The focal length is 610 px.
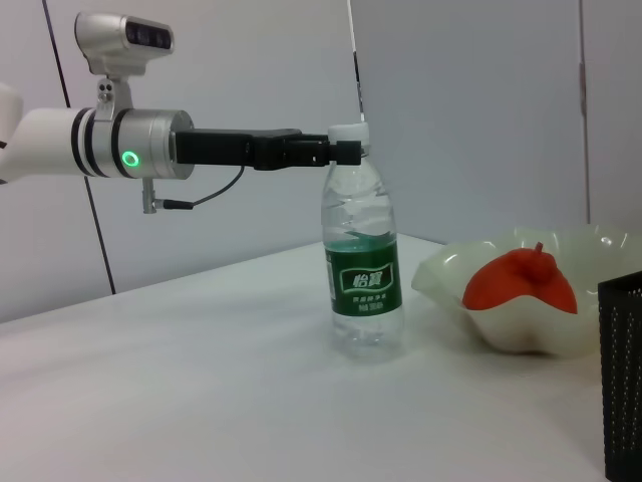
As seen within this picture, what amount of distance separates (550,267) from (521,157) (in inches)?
8.15

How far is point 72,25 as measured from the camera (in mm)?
760

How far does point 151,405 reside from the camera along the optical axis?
481 mm

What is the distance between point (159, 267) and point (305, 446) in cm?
51.4

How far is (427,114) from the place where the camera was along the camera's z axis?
0.777 metres

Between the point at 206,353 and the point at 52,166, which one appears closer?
the point at 52,166

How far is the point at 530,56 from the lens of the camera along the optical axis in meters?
0.608

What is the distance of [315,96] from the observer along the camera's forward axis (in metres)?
0.887

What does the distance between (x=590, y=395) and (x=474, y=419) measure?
80 millimetres

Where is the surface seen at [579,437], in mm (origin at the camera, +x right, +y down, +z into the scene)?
(149, 115, 362)

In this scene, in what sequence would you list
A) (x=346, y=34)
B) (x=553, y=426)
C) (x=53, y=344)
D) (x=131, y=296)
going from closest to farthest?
(x=553, y=426) < (x=53, y=344) < (x=131, y=296) < (x=346, y=34)

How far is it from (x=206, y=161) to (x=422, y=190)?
413 millimetres

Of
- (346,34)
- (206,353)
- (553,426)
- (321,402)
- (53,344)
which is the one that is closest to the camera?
(553,426)

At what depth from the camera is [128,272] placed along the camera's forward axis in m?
0.833

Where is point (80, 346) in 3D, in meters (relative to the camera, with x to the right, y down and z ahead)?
(-0.254, 0.107, 0.630)

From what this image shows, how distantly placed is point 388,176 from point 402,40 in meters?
0.195

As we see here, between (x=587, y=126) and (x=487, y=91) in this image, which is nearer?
(x=587, y=126)

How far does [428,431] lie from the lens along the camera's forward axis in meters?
0.390

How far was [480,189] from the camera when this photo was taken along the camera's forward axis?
72.1 centimetres

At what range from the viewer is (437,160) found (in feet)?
2.561

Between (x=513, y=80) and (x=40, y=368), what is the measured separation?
21.73 inches

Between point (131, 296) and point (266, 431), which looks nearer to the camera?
point (266, 431)

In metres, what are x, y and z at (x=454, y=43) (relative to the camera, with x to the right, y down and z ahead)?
(0.146, -0.228, 0.700)
